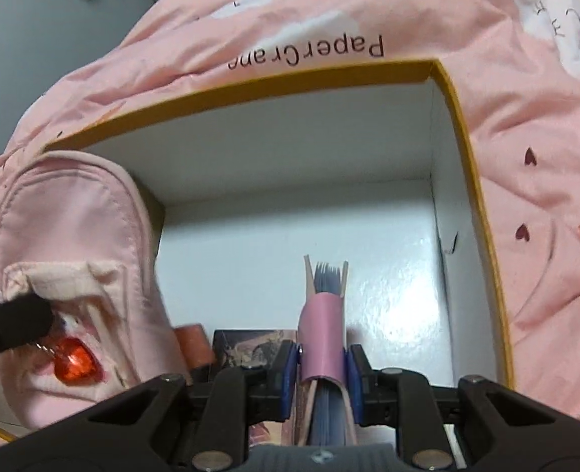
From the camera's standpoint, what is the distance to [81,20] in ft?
4.235

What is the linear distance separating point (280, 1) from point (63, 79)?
38.0cm

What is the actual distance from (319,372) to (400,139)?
0.572 feet

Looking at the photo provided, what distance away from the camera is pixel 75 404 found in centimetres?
12.2

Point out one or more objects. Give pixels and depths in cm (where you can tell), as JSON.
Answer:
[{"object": "small pink-covered notebook", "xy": [325, 327], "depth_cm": 14.1}, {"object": "orange roll", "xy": [192, 342]}, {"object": "dark card", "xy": [250, 349], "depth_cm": 22.6}]

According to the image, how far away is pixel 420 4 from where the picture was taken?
30.8 cm

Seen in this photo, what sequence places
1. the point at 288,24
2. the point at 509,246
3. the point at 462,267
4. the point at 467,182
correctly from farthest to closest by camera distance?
the point at 288,24 > the point at 509,246 > the point at 462,267 > the point at 467,182

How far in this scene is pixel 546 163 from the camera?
0.235 metres

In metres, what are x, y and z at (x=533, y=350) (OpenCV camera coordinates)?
(0.129, 0.060, 0.162)

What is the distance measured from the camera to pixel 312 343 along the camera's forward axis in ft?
0.449

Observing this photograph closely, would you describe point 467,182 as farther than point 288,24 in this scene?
No

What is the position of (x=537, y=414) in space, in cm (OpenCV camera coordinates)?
(5.3, 3.8, 6.1)

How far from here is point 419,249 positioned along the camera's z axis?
0.823ft

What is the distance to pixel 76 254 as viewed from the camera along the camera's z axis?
0.127 m

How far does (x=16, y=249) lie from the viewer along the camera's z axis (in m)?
0.128

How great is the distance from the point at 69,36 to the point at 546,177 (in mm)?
1754

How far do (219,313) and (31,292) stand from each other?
160 millimetres

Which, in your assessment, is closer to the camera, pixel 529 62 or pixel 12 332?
pixel 12 332
